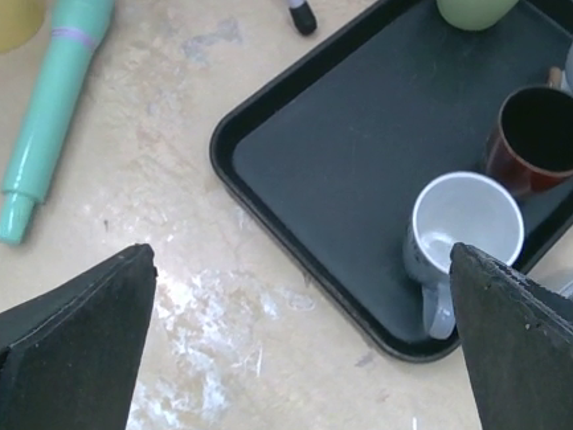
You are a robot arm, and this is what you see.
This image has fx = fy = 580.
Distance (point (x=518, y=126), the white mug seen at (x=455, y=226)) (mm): 88
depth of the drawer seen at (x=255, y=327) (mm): Not in view
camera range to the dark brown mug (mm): 411
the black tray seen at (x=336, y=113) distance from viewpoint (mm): 475
